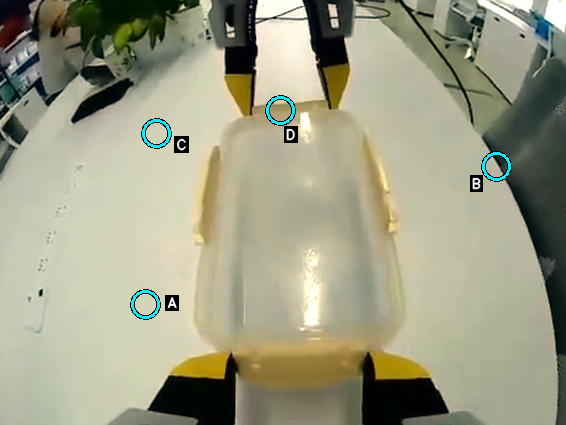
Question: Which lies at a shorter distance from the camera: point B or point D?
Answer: Of point B and point D, the camera is closer to point D.

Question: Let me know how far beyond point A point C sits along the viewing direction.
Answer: Compared with point A, point C is farther from the lens by 133 mm.

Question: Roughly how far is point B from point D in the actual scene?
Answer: Point B and point D are 264 mm apart.

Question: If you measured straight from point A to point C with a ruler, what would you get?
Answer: Point A and point C sit about 242 mm from each other.

